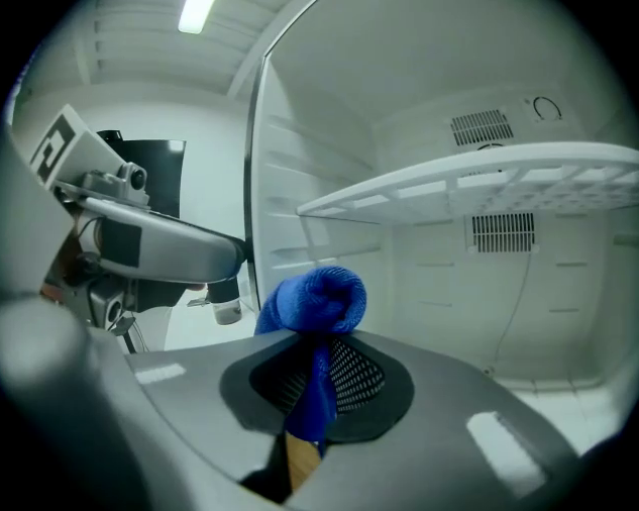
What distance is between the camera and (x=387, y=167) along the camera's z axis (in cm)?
21.8

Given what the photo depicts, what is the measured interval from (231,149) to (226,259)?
5.936 ft

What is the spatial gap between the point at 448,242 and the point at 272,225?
22.8 centimetres

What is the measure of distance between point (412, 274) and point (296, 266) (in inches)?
7.52

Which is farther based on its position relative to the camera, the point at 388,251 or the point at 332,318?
the point at 388,251

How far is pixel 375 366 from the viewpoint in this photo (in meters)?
0.061

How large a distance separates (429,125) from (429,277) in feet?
0.772

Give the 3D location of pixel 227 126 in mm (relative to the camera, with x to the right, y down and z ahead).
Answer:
(-993, -1368, 1187)

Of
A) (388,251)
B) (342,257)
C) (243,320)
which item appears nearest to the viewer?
(342,257)

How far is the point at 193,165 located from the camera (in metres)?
1.027

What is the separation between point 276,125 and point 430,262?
0.255 meters

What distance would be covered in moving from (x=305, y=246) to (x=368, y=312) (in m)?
0.146

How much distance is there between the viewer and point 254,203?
0.342 feet

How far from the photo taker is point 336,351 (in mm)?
91

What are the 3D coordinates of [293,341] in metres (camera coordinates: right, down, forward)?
(-0.015, 0.050, 0.081)

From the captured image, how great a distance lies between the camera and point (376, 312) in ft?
0.737

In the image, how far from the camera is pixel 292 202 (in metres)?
0.121

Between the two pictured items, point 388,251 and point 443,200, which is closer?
point 443,200

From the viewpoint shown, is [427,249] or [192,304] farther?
[192,304]

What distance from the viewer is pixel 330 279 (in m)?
0.096

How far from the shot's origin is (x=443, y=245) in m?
0.181

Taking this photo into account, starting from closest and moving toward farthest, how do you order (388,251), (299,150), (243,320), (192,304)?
(299,150), (388,251), (243,320), (192,304)

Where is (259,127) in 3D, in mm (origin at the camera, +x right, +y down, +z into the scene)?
(-50, -105, 98)
